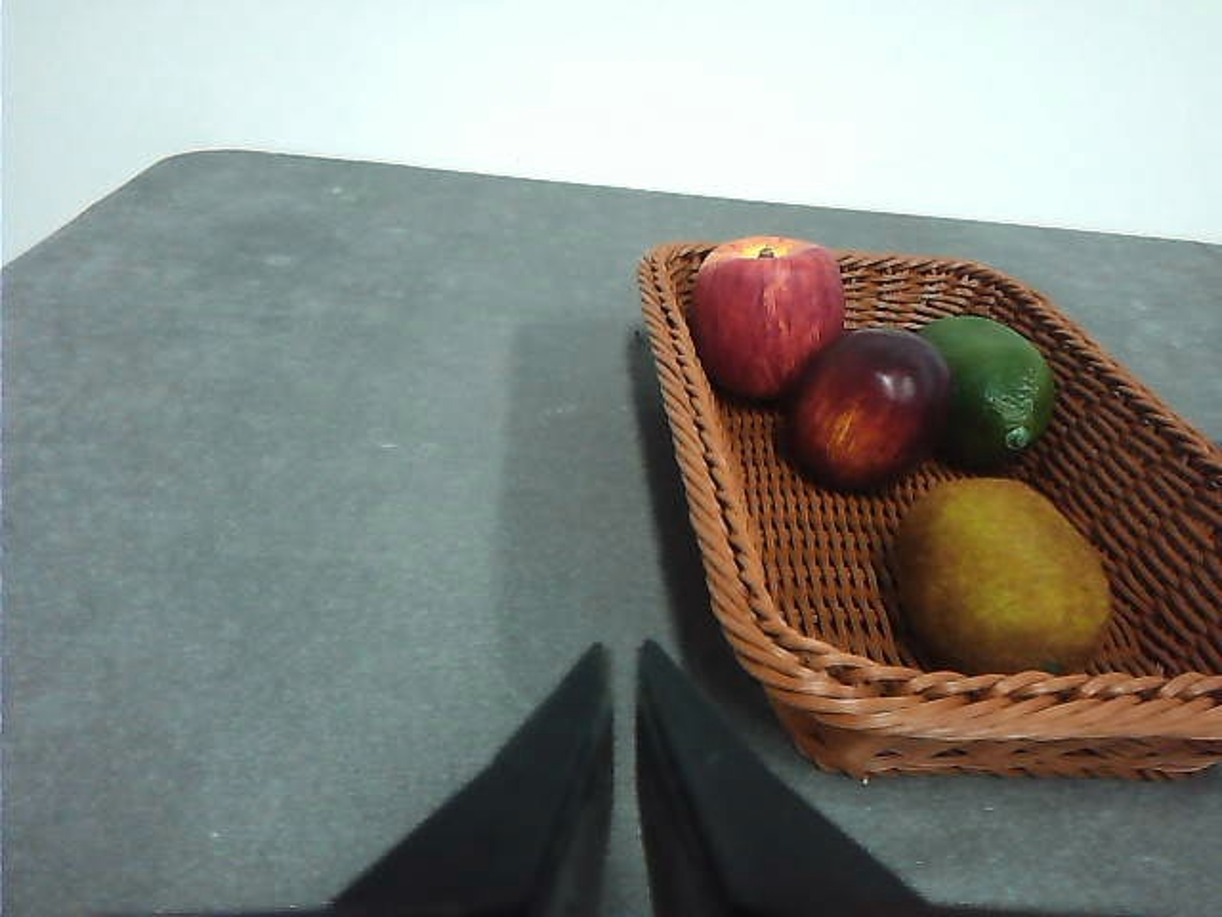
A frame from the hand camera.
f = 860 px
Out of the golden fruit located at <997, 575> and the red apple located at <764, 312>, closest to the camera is the golden fruit.
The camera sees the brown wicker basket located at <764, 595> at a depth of 0.215 m.
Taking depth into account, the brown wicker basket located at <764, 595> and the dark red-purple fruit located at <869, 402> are 0.134 m apart.
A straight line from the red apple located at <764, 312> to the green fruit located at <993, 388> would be 0.096 m long.
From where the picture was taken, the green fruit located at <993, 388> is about 0.348 m away.
